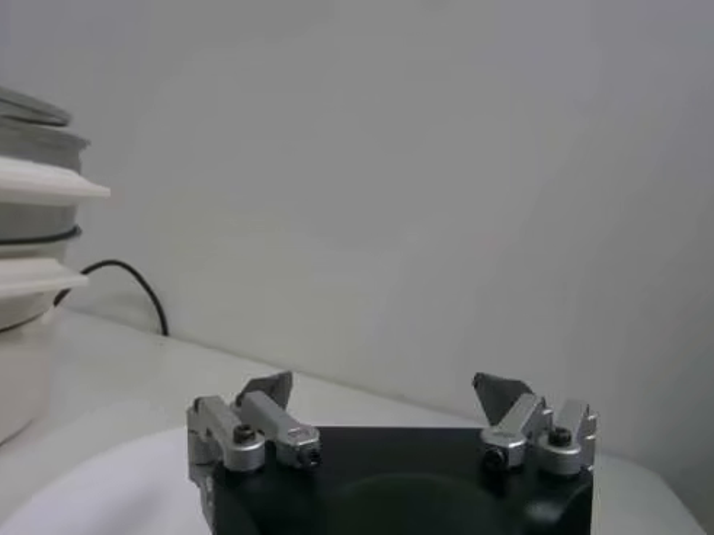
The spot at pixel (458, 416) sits 53.7 cm from the camera.
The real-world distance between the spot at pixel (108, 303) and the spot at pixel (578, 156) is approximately 60.4 cm.
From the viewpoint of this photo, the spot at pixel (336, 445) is 15.3 cm away.
